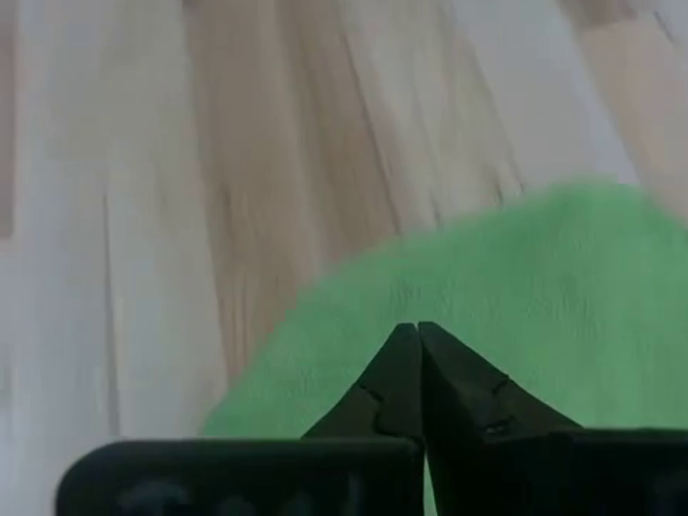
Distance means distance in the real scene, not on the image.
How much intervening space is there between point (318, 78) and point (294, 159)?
0.147ft

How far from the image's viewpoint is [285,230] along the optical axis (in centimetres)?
19.8

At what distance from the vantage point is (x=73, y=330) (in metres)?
0.197

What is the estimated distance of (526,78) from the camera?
20.6 cm

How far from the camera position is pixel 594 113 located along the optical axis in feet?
0.642

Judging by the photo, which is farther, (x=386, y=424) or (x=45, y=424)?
(x=45, y=424)

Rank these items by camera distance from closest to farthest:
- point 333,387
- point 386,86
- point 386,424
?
point 386,424
point 333,387
point 386,86

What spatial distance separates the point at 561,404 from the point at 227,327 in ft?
0.424

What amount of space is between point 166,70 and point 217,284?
0.118 meters

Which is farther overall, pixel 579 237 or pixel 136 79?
pixel 136 79

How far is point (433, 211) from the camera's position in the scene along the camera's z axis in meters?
0.192

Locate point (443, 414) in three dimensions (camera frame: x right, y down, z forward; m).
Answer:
(0.017, 0.027, 0.078)

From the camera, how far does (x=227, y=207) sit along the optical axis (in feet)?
0.675

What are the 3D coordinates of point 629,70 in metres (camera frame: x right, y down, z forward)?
(0.128, -0.084, 0.200)

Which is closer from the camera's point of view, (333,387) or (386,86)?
(333,387)

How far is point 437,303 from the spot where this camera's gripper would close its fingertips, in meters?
0.074

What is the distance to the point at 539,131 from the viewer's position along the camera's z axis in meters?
0.197

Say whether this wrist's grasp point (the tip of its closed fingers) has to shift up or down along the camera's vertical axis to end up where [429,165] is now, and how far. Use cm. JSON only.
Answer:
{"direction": "up", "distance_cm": 5.9}

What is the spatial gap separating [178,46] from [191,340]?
0.497ft

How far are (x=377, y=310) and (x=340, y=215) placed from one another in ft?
0.143

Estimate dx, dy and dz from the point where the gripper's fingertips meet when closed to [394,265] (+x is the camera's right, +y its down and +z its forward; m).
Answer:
(0.005, -0.016, 0.078)

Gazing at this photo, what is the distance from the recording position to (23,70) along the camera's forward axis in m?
0.248

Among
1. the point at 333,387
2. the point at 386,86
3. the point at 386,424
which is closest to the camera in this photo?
the point at 386,424

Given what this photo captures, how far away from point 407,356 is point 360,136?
0.143m

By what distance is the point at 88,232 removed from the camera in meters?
0.211

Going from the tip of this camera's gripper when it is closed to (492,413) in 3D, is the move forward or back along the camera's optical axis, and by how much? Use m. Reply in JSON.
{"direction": "back", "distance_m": 0.045}

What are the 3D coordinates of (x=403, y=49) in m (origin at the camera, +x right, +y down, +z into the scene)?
(0.028, -0.099, 0.220)
